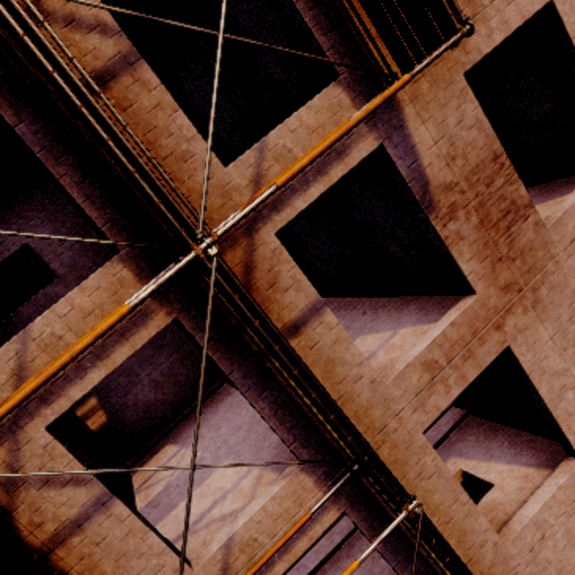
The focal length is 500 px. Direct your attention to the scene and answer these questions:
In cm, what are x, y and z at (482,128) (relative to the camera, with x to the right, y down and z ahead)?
(310, -246, 855)

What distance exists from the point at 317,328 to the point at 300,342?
342 mm

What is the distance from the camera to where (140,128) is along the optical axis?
6723 millimetres

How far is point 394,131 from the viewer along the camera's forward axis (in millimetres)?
7994

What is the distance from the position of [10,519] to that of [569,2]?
37.9 ft

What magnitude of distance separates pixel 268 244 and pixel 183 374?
8.52 meters

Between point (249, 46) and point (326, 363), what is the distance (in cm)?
618

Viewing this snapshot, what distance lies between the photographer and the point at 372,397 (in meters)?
7.77

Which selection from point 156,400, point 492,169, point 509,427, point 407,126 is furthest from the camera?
point 156,400

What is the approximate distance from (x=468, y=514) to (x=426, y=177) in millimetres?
5694

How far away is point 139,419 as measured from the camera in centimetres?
1416

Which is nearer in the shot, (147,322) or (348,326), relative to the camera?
(147,322)

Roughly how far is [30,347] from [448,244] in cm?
630

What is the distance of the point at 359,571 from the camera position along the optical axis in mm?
10686

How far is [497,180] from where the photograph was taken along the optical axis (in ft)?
28.3

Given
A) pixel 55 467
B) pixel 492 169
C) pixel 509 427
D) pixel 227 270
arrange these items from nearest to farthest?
pixel 227 270, pixel 55 467, pixel 492 169, pixel 509 427

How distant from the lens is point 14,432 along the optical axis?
604 cm

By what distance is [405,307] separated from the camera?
11.0 meters

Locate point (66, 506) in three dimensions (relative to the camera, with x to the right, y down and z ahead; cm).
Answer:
(-289, 287, 619)

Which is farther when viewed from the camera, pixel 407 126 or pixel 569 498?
pixel 569 498

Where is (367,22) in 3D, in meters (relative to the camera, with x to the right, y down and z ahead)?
(1.14, -3.72, 7.88)

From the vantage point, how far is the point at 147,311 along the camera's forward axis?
665 centimetres

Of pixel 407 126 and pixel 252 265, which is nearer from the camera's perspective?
pixel 252 265
